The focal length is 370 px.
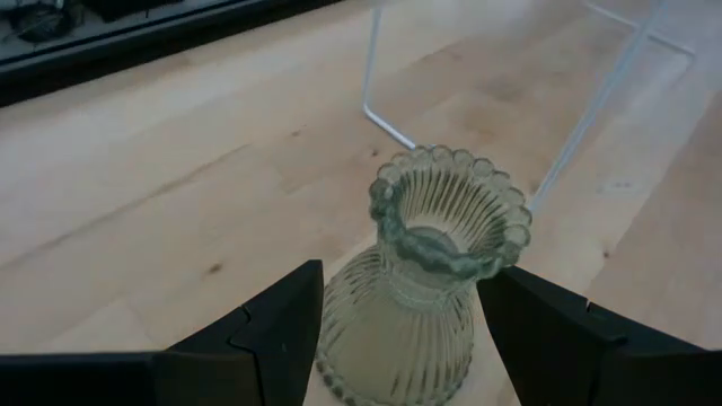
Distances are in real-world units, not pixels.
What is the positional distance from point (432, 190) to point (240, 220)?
11.7 centimetres

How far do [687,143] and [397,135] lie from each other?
0.211m

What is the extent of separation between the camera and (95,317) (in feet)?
0.479

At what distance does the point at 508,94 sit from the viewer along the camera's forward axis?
0.892 ft

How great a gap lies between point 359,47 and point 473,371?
0.807 feet

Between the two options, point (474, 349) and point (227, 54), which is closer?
point (474, 349)

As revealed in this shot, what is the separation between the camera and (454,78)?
0.278 meters

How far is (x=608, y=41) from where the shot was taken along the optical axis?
34.3 cm

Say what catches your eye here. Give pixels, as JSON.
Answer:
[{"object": "greenish glass holder", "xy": [434, 287]}]

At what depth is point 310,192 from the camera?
0.642 feet

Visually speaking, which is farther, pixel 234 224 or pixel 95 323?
pixel 234 224

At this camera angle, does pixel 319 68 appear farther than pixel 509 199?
Yes

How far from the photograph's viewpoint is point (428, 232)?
0.333ft

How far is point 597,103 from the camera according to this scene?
0.908 feet

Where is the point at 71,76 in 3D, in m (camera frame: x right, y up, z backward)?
(-0.191, 0.085, -0.236)

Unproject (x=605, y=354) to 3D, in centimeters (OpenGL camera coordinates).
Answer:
(3.8, -2.3, -5.6)

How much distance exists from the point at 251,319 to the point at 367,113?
0.191 meters

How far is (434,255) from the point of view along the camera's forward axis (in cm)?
7.6
